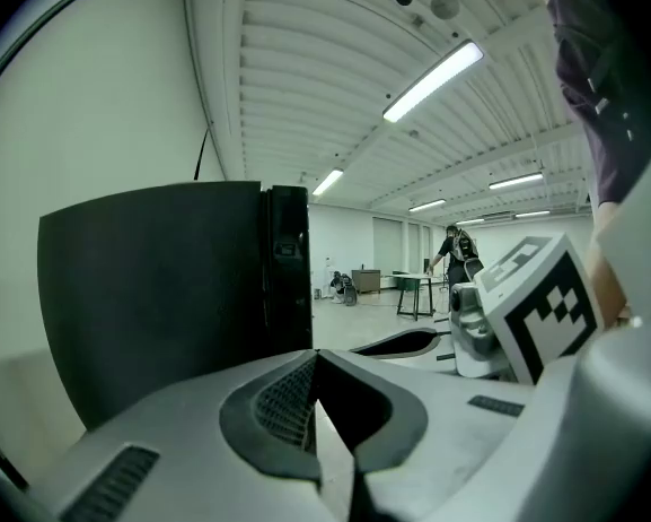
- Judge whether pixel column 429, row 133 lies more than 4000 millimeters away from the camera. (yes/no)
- No.
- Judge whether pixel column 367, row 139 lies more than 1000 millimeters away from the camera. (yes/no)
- Yes.
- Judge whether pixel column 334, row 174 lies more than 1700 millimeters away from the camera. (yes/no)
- Yes.
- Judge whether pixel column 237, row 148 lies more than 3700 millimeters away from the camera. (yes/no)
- No.
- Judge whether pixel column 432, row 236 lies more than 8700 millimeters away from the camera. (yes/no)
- No.
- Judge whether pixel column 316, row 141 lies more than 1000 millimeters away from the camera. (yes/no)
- Yes.
